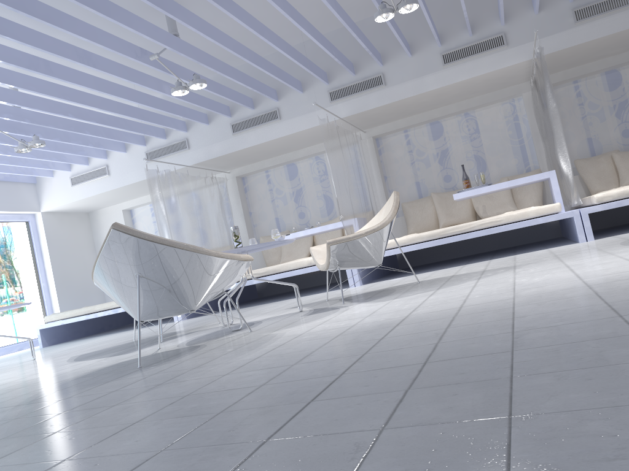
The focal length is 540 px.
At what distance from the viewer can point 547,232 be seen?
683 centimetres

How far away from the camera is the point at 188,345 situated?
10.9ft

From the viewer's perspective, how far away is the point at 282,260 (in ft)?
25.6

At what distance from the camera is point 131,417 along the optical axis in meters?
1.60

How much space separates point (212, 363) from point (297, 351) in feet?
1.37

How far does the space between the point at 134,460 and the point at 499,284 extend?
2297 millimetres

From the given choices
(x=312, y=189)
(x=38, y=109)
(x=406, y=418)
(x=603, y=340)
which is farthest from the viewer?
(x=312, y=189)

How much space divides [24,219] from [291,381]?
7.97m

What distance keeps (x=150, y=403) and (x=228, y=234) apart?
20.3 ft

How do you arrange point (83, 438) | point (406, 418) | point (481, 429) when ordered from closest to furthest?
point (481, 429) < point (406, 418) < point (83, 438)

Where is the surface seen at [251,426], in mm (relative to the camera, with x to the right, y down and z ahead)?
(-142, 430, 1225)

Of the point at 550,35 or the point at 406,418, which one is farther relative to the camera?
the point at 550,35

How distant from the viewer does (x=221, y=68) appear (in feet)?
18.5

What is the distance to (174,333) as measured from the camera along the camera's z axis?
4551mm

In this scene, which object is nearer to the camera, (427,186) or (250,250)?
(250,250)

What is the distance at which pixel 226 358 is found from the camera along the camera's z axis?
241 centimetres

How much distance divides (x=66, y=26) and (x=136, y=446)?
384 cm

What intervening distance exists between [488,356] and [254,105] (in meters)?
6.16

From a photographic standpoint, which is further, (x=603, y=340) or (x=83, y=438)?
(x=83, y=438)

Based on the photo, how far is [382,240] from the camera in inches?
156

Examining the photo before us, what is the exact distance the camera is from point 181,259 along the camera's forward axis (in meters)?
2.90

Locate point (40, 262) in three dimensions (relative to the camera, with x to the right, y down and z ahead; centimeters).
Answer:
(-421, 42, 838)

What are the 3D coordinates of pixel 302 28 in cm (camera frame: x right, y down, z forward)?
(-11, -190, 499)
